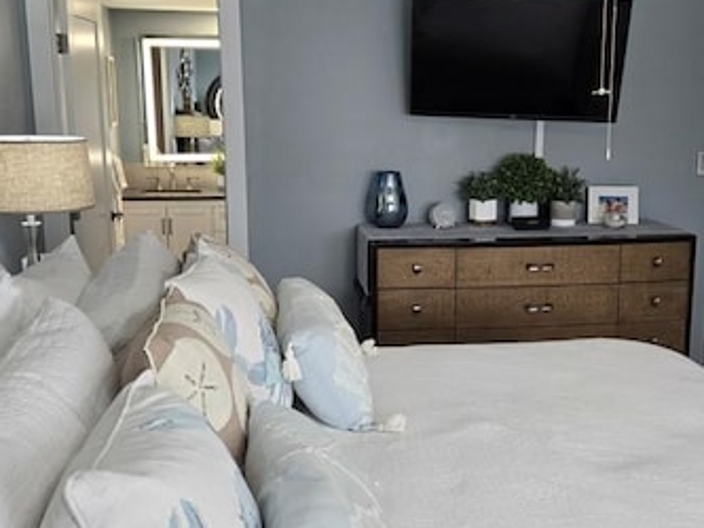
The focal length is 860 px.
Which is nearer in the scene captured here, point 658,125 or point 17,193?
point 17,193

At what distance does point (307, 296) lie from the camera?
8.06 ft

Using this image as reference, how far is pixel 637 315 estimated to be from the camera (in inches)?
154

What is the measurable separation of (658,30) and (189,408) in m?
3.61

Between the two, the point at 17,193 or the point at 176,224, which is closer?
the point at 17,193

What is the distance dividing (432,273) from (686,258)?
1193 millimetres

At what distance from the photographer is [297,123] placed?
4.11 meters

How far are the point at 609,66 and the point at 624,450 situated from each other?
8.45ft

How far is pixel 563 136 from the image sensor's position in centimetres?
424

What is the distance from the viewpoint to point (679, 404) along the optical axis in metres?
2.23

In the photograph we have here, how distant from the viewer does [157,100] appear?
6.45m

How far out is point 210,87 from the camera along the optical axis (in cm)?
646

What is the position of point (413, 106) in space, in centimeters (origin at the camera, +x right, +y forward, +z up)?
(29, 406, 74)

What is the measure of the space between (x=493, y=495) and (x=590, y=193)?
278 cm

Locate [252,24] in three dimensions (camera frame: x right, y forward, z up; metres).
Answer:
(-0.45, 4.01, 1.10)

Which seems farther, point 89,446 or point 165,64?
point 165,64

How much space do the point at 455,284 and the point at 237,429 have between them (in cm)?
228

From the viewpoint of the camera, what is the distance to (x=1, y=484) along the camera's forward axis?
1.07 meters

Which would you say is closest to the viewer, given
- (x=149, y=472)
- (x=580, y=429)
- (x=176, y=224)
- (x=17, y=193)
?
(x=149, y=472)

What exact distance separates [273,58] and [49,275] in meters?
2.04

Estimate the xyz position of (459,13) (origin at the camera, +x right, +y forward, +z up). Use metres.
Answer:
(0.50, 3.94, 1.15)

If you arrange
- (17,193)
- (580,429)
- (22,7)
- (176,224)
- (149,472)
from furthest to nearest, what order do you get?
(176,224)
(22,7)
(17,193)
(580,429)
(149,472)

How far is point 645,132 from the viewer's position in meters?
4.27
